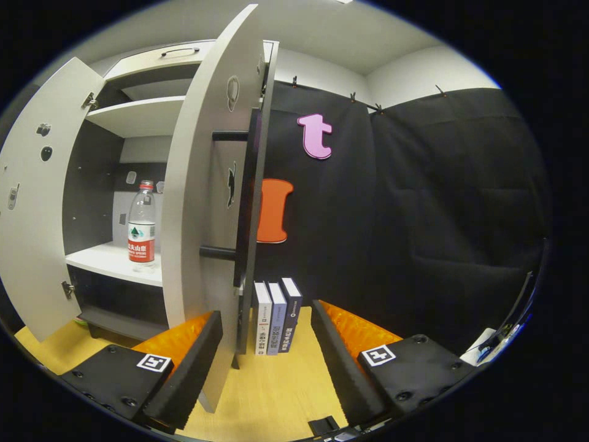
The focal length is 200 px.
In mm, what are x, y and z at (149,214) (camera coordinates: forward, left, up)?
(328, 300, 18)

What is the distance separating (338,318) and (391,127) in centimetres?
116.1

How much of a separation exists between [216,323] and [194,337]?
0.103ft

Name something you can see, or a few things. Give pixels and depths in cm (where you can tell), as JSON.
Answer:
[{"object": "wooden table", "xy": [270, 398]}, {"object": "bottle", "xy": [142, 224], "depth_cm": 31.1}]

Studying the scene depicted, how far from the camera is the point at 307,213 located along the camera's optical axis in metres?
0.904

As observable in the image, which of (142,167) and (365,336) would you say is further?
(142,167)

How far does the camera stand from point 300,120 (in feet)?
2.851

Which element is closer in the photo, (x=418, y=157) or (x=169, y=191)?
(x=169, y=191)

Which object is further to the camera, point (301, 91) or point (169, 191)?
point (301, 91)

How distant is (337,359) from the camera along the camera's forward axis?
7.4 cm

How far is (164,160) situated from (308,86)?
3.173 ft

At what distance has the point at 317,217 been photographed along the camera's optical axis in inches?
36.16

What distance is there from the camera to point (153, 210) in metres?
0.344

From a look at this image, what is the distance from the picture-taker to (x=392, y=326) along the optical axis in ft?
2.556

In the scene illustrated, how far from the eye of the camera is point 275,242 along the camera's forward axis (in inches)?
34.00

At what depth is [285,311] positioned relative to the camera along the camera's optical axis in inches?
19.52

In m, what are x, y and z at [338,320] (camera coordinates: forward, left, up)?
(0.110, -0.031, -0.072)

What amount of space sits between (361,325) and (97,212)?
735 millimetres
